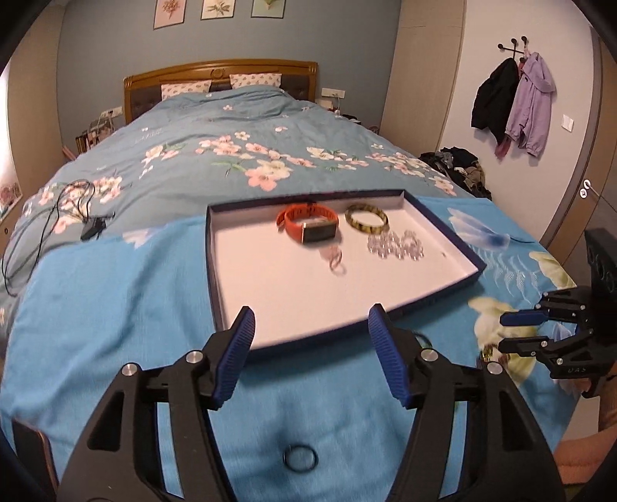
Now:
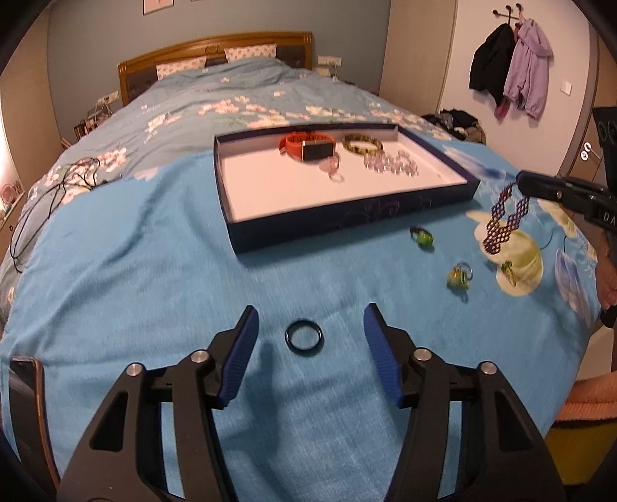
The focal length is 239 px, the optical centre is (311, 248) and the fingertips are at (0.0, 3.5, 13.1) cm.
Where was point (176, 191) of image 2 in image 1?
[166, 272]
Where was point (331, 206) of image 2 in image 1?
[330, 332]
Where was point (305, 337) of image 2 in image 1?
[301, 458]
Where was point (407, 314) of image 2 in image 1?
[397, 432]
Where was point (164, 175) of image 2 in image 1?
[154, 247]
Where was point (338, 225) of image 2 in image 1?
[337, 341]
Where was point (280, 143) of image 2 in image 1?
[278, 218]
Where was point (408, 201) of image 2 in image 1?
[411, 307]
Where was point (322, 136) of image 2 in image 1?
[325, 211]
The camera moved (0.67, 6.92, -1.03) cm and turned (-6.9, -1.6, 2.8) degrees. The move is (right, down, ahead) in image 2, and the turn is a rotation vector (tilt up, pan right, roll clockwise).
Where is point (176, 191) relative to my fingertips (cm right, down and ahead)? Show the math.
Match in image 1: (166, 272)
Lens distortion: too large to triangulate
Depth by eye ≈ 22.6 cm
Right of the camera ≈ -14.8 cm
Down from the camera ≈ -6.3 cm
Offset = (right, down, depth) − fingertips = (-14.8, -6.3, 22.6) − (0.0, 3.5, 13.1) = (-14.8, -9.8, 9.5) cm
Would closing now pinch that exact spot? no
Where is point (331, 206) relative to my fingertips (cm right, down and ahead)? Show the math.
Match in image 1: (330, 332)
Lens distortion: small
Without the rotation = (330, 332) rotated by (6.9, 1.6, -2.8) degrees = (339, 300)
Shift in y = 300 − 206 = 94 px
Pixels from centre = 300 − 248 = 52 px
Depth = (focal length × move down − pixels from centre × move ahead) ÷ shift = (239 × 6.92 − 52 × (-1.03)) ÷ 94 = (1653.88 − (-53.56)) ÷ 94 = 1707.44 ÷ 94 = 18.2 cm
Right of the camera = (x − centre x) × depth ÷ focal length = (331 − 311) × 18.2 ÷ 239 = 1.5 cm
Down from the camera = (y − centre y) × depth ÷ focal length = (206 − 248) × 18.2 ÷ 239 = -3.2 cm
Offset = (right, down, depth) − fingertips = (1.5, -3.2, 18.2) − (0.0, 3.5, 13.1) = (1.5, -6.7, 5.1) cm
Would closing now pinch that exact spot? no
